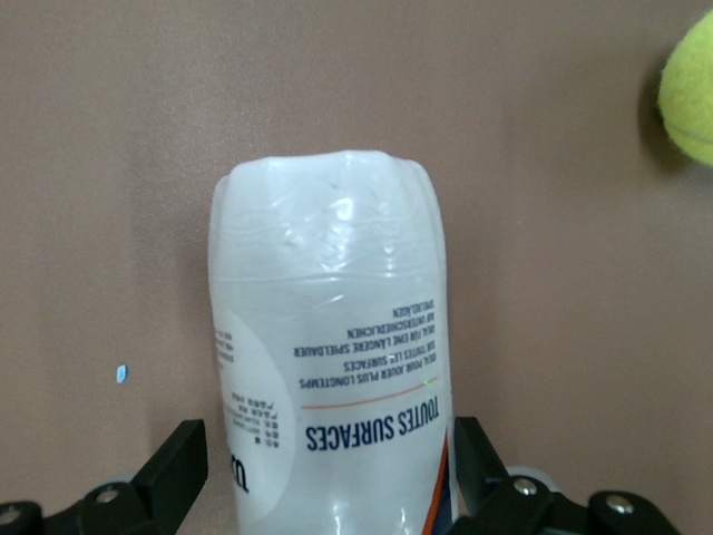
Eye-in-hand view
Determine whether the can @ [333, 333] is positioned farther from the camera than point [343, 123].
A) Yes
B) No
B
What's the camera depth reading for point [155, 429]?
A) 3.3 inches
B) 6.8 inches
B
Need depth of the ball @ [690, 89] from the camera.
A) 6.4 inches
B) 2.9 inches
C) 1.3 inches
A
